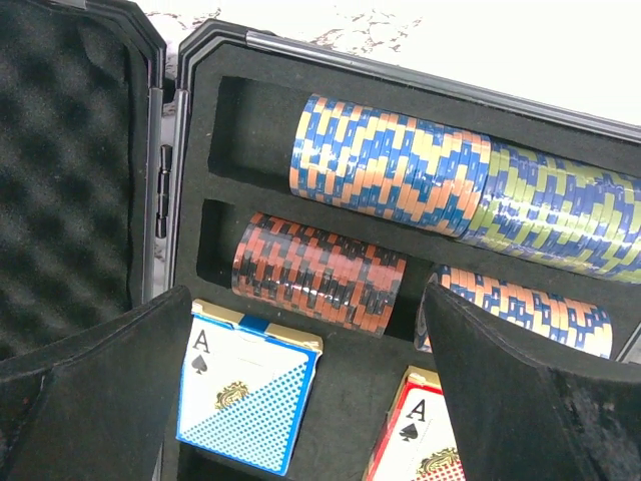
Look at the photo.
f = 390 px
Estimate how far from the lens pixel 300,37 is. In mm, please. Leave out the unit.
187
Estimate how far from the lens pixel 63,158 is. In mm, please. Leave out the unit.
161
Estimate how far from the lens pixel 203,161 is. In mm, please. Leave out the unit.
164
Estimate how far from the lens pixel 49,45 is. In mm, please. Leave out the unit.
141
